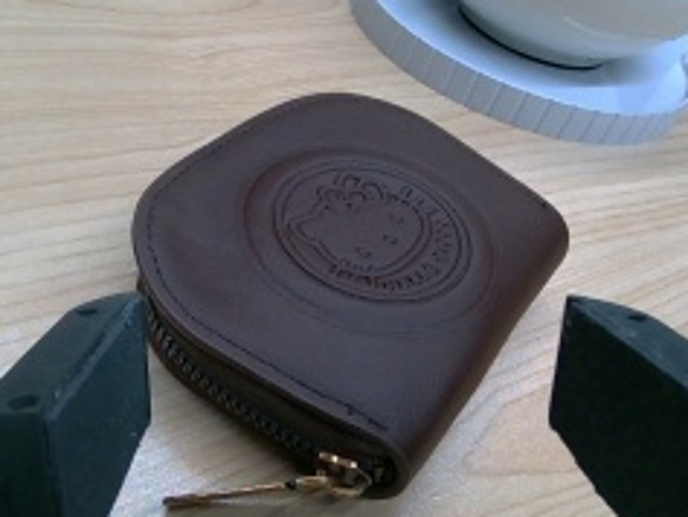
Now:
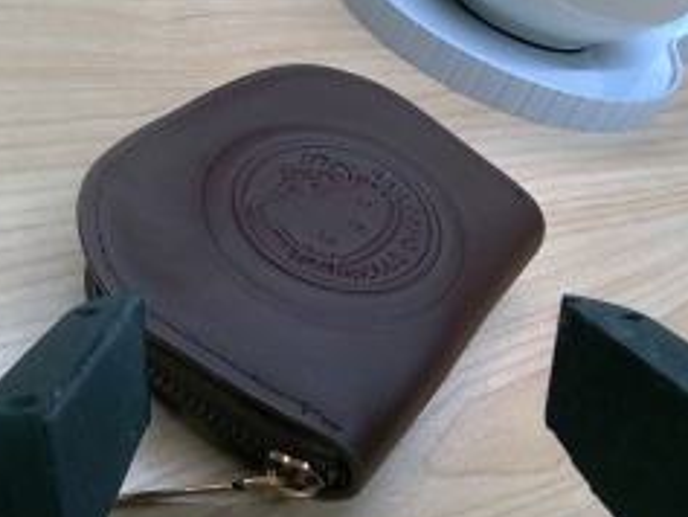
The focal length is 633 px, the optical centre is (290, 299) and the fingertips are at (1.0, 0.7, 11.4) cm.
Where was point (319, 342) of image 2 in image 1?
[361, 348]
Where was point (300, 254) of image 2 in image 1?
[339, 268]
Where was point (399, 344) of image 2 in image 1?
[435, 349]
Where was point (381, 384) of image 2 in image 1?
[421, 386]
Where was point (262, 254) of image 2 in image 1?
[303, 269]
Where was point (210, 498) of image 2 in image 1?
[264, 498]
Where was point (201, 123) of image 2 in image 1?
[239, 151]
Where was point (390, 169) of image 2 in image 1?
[418, 187]
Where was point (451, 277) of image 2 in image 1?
[481, 286]
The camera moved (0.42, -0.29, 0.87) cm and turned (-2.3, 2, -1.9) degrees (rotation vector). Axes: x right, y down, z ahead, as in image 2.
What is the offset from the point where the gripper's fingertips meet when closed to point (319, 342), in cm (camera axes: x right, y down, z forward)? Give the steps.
In image 1: (361, 348)
Lens distortion: small
Corrected for the turn = (361, 348) rotated by (2.3, -2, 1.9) degrees = (337, 324)
Shift in x = 337 - 319 = 18 px
Pixels from centre = 337 - 290 = 47 px
Depth = (focal length * move right - pixels from centre * move ahead) / shift = (633 * 0.42 - 47 * 0.87) / 18 = (265.86 - 40.89) / 18 = 224.97 / 18 = 12.5 cm
Right of the camera = (x - centre x) * depth / focal length = (319 - 290) * 12.5 / 633 = 0.6 cm
Down from the camera = (y - centre y) * depth / focal length = (342 - 299) * 12.5 / 633 = 0.8 cm
Offset = (right, down, depth) - fingertips = (0.6, 0.8, 12.5) - (1.0, 0.7, 11.4) = (-0.4, 0.1, 1.1) cm
Is that point where the fingertips would close? maybe
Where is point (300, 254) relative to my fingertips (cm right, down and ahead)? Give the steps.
In image 1: (339, 268)
Lens distortion: small
Corrected for the turn = (339, 268) rotated by (2.3, -2, 1.9) degrees = (318, 244)
Shift in x = 318 - 300 = 18 px
Pixels from centre = 318 - 290 = 28 px
Depth = (focal length * move right - pixels from centre * move ahead) / shift = (633 * 0.42 - 28 * 0.87) / 18 = (265.86 - 24.36) / 18 = 241.5 / 18 = 13.4 cm
Right of the camera = (x - centre x) * depth / focal length = (300 - 290) * 13.4 / 633 = 0.2 cm
Down from the camera = (y - centre y) * depth / focal length = (254 - 299) * 13.4 / 633 = -1.0 cm
Offset = (right, down, depth) - fingertips = (0.2, -1.0, 13.4) - (1.0, 0.7, 11.4) = (-0.8, -1.7, 2.0) cm
Is that point where the fingertips would close? no
